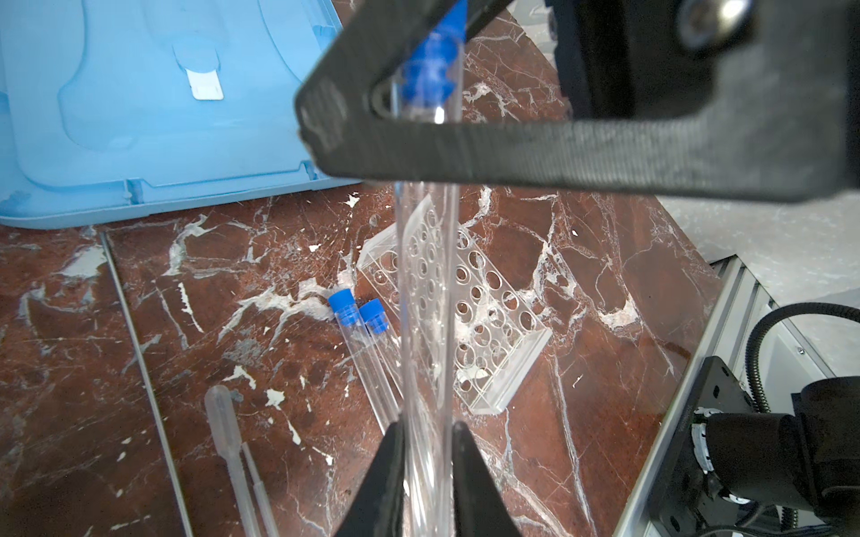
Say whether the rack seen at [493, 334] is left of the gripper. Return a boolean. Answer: False
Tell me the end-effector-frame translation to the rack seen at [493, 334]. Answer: 2.2 inches to the right; 2.7 inches down; 5.3 inches forward
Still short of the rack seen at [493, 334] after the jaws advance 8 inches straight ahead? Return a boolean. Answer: False
